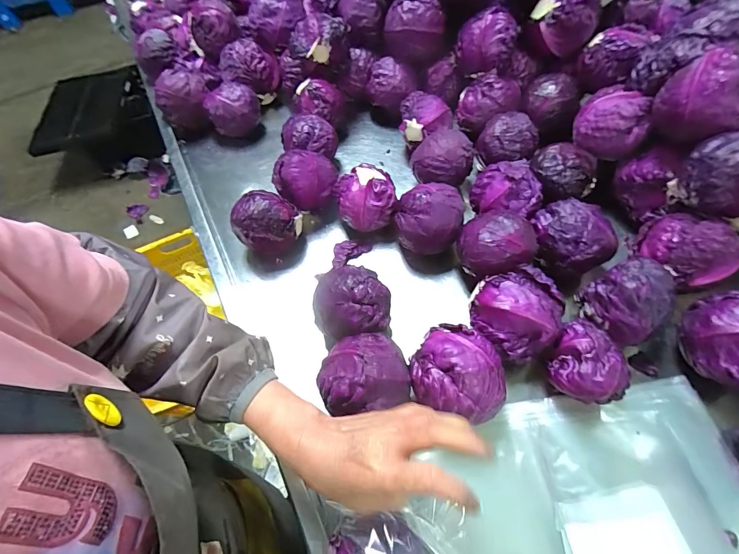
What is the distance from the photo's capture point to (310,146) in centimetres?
60.6

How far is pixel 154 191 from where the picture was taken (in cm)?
181.5

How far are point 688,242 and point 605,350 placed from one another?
0.19 metres

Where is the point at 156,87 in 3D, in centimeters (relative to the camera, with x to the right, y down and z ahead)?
(-41.6, -37.0, 67.7)

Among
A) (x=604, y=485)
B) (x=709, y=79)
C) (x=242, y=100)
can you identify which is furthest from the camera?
(x=242, y=100)

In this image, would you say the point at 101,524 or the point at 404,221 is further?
the point at 404,221

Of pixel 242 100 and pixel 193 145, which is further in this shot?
pixel 193 145

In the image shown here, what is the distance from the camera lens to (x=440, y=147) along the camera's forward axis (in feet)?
1.83

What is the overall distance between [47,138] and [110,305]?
2091mm

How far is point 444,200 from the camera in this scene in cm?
49.7

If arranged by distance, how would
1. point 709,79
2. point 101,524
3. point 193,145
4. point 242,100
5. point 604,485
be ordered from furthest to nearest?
1. point 193,145
2. point 242,100
3. point 709,79
4. point 604,485
5. point 101,524

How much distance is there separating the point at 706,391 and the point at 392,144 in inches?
24.84

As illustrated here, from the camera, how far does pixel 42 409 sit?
178mm

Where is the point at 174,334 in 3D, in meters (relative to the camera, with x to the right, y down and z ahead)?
(-0.160, 0.047, 0.284)

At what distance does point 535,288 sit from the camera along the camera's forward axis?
1.347 feet

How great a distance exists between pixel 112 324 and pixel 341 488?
0.714ft

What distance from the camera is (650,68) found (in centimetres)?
50.6

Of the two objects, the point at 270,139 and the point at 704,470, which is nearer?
the point at 704,470

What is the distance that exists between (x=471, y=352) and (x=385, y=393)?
101 mm

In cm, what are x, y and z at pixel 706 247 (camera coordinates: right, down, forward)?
(40.8, -3.6, 42.0)

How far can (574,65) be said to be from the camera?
0.66m

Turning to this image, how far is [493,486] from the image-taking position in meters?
0.39

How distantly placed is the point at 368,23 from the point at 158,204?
156.1 cm
